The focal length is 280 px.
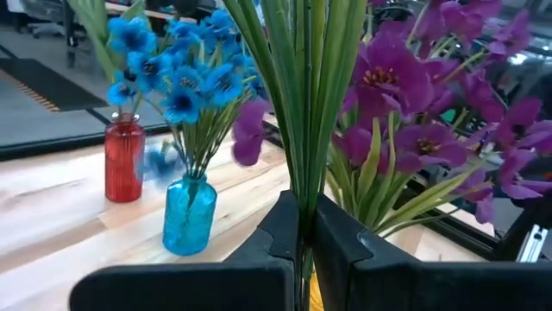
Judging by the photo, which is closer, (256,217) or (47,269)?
(47,269)

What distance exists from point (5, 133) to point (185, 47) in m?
2.511

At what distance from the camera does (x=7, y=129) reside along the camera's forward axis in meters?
1.989

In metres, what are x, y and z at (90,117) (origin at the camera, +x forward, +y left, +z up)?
(2.444, 1.659, 0.356)

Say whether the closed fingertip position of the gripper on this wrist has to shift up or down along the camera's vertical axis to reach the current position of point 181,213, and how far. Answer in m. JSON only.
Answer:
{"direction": "down", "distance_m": 0.050}

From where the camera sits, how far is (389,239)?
0.529 m

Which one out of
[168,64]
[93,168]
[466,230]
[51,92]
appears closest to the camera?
[168,64]

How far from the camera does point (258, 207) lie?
0.510 meters

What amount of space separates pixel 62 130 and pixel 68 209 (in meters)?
2.256

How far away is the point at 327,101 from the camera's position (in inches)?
3.58

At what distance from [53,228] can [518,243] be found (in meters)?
0.742

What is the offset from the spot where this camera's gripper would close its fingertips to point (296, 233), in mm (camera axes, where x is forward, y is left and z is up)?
(-38, 6, 0)

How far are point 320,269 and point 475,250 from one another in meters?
0.631

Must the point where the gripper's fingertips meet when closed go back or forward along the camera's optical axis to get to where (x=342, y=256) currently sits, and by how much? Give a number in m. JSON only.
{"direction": "back", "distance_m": 0.048}

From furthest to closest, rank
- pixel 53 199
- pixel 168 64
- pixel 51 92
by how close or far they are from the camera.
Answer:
pixel 51 92 > pixel 53 199 > pixel 168 64

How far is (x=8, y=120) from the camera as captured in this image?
2081 mm

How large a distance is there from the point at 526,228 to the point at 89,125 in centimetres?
276.7

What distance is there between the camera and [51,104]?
248.0 cm

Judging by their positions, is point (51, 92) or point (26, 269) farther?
point (51, 92)

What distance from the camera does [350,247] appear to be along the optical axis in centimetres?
6.4

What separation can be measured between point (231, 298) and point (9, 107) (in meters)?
3.157

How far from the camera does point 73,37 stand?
11.205ft

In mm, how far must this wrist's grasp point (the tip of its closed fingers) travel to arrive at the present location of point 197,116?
155

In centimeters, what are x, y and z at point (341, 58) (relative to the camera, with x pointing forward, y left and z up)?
(8.8, -2.0, 3.1)

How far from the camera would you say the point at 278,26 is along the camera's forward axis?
0.280 ft

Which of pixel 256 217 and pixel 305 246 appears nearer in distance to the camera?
pixel 305 246

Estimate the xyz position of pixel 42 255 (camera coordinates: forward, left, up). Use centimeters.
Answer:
(31.9, 27.3, -11.2)
